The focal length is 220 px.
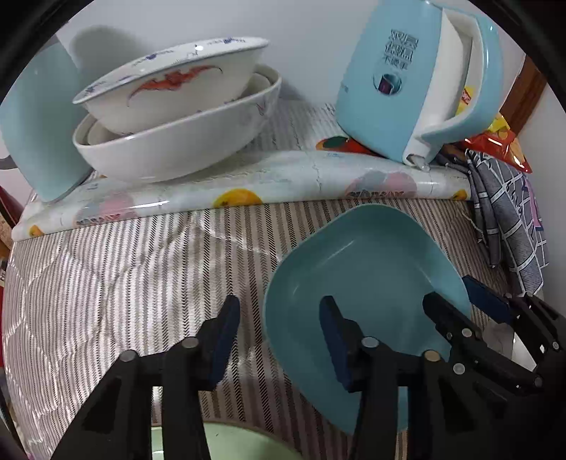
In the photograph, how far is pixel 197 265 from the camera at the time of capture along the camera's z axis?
146mm

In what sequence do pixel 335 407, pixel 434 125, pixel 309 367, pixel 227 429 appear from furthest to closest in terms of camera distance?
pixel 434 125 → pixel 309 367 → pixel 335 407 → pixel 227 429

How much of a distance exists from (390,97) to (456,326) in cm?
19.7

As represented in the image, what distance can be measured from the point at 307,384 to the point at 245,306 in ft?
0.21

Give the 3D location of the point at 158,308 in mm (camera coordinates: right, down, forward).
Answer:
(-84, 44, 130)

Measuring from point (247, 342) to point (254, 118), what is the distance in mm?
148

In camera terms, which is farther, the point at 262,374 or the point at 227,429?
the point at 262,374

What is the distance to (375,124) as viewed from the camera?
0.599 feet

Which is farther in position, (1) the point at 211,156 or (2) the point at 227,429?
(1) the point at 211,156

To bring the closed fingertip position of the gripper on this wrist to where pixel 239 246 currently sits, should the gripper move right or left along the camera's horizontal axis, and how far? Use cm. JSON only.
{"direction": "left", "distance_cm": 2.8}

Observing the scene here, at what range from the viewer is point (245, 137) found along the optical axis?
14.3 centimetres

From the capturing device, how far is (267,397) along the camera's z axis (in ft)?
0.37

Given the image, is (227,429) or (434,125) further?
(434,125)

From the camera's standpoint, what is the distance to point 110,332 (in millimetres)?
117

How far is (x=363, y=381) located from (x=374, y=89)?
229 mm

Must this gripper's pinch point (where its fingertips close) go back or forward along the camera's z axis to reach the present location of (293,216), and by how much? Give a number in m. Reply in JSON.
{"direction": "forward", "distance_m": 0.039}

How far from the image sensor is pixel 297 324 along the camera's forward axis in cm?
12.8

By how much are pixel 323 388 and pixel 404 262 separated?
0.11 metres

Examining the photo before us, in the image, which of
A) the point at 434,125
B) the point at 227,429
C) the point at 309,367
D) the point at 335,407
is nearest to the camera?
the point at 227,429

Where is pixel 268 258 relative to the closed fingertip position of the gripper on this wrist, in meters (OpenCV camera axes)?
(-0.008, -0.026, 0.023)

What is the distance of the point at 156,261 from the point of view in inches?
5.66

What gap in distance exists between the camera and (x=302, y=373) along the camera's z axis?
0.355 feet

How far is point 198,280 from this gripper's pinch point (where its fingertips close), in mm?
57

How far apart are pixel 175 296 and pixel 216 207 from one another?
73mm

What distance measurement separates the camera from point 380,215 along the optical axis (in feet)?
0.49

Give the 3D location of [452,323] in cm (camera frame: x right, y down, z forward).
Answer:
(10.3, 4.6, 9.2)

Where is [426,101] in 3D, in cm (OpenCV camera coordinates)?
(13.4, -13.1, 13.0)
